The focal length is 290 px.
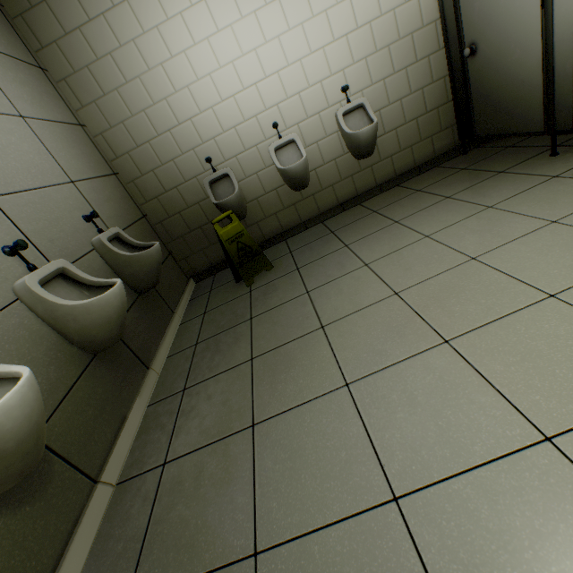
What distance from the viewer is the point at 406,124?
10.6 feet

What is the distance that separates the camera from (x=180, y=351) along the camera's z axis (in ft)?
7.73

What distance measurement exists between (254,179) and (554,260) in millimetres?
2732

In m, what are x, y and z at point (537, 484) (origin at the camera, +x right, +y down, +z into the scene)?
(0.70, 0.56, 0.80)

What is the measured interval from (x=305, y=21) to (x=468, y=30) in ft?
4.88

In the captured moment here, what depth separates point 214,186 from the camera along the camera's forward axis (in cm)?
323

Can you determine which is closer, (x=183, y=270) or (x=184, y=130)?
(x=184, y=130)

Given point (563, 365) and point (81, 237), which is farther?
point (81, 237)

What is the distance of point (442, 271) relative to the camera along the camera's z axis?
1.76 m

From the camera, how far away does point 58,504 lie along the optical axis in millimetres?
1207

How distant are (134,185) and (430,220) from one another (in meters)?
3.01

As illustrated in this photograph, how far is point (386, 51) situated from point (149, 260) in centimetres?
309

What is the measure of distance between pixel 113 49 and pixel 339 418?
11.8 feet

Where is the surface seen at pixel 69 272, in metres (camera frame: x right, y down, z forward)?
(-1.30, -0.08, 1.71)

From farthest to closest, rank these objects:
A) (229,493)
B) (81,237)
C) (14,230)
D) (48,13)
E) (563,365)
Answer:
1. (48,13)
2. (81,237)
3. (14,230)
4. (229,493)
5. (563,365)

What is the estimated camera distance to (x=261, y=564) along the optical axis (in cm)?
92

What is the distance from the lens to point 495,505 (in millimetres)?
806

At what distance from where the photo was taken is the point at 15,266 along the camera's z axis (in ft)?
4.92

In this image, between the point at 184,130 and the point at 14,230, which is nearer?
the point at 14,230

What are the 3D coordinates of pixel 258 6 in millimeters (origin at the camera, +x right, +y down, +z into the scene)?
(-260, -2581, 2643)

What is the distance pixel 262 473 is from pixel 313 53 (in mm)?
3519

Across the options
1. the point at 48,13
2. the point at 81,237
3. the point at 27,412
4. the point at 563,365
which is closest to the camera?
the point at 27,412

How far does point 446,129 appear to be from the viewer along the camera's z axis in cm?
329
